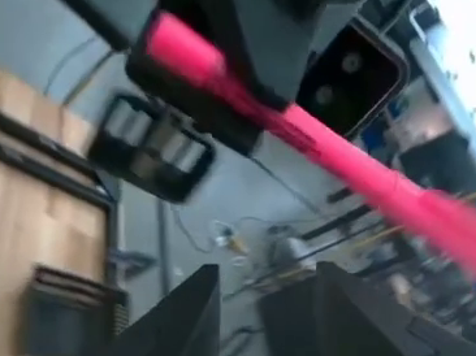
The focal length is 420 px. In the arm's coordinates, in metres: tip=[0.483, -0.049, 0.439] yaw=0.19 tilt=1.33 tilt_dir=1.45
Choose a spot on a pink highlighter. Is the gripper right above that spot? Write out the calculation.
Pink highlighter: at (298, 126)
Going straight down, the gripper lands: left of the image
Gap right in the image ≈ -0.020 m, after correcting for the viewing angle (in raw pixels, the point is right of the landing spot)
Gap up in the image ≈ 0.025 m
Image right, in the arm's axes = (cos(yaw), sin(yaw)) = (cos(0.19), sin(0.19)) = (0.982, 0.189)
Image up, in the arm's axes = (-sin(yaw), cos(yaw)) = (-0.189, 0.982)
Move = gap right * image right + gap up * image up = -0.020 * (0.982, 0.189) + 0.025 * (-0.189, 0.982) = (-0.024, 0.021) m
Target = tip + move = (0.483, -0.049) + (-0.024, 0.021) = (0.459, -0.028) m
Length of the move = sqrt((-0.024)^2 + 0.021^2) = 0.032 m
Lined up (within 0.02 m)? 0.032 >= 0.02, so no
